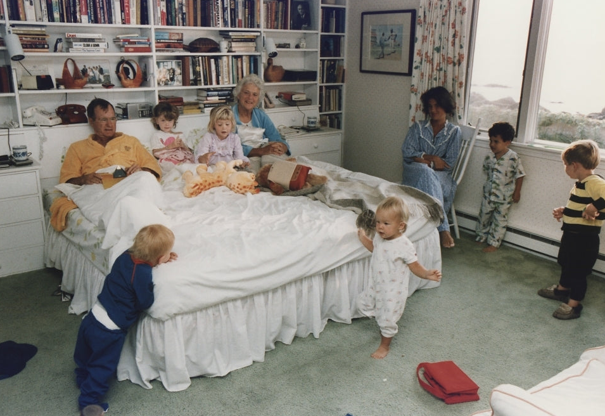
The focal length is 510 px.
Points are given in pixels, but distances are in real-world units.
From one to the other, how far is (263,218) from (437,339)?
1.14m

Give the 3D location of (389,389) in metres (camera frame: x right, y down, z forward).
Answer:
(0.39, 0.82, 2.29)

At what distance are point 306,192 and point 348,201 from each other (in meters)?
0.35

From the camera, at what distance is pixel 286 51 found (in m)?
4.93

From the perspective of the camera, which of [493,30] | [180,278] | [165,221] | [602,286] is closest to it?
[180,278]

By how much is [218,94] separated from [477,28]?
2.22 m

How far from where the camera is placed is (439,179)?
13.0 feet

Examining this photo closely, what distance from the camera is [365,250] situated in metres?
2.81

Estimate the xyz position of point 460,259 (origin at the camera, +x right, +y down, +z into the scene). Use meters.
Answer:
(1.16, 0.38, 3.74)

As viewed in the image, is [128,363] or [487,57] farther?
[487,57]

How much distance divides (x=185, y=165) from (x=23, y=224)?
111 centimetres

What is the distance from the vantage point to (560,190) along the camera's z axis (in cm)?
367

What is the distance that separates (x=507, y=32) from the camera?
154 inches

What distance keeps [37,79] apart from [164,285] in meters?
2.27

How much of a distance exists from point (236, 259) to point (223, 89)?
2564 mm

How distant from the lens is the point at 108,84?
3.97 m

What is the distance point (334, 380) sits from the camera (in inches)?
92.3

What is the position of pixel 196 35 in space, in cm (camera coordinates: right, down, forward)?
(-92, -150, 445)

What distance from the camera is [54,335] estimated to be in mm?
2679

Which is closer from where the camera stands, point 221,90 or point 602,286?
point 602,286

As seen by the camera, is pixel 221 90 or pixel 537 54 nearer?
pixel 537 54

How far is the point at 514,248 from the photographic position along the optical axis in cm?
397

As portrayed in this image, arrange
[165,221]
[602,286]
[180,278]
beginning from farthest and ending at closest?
[602,286] > [165,221] > [180,278]
